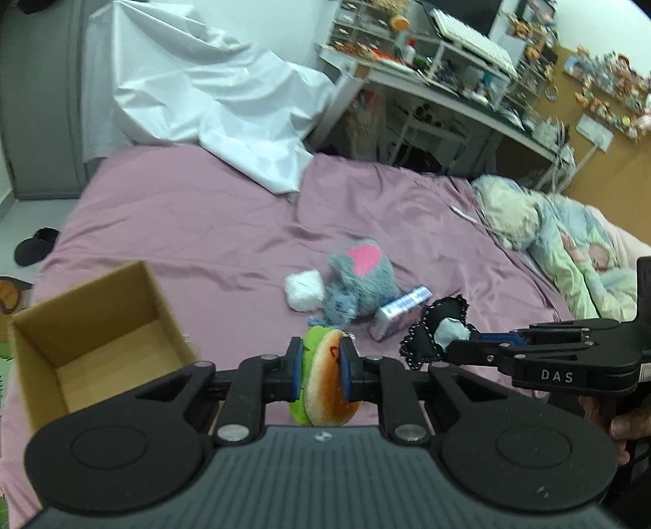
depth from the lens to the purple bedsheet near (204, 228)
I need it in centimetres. 40.8 cm.
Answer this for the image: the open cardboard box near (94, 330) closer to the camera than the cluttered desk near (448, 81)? Yes.
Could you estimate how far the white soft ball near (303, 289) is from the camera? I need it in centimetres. 34.3 cm.
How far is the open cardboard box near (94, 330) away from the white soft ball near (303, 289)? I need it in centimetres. 23.5 cm.
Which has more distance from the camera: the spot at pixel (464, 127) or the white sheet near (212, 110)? The spot at pixel (464, 127).
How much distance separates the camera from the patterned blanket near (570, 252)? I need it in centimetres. 56.5 cm.
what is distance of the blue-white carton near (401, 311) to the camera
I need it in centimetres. 32.2 cm.
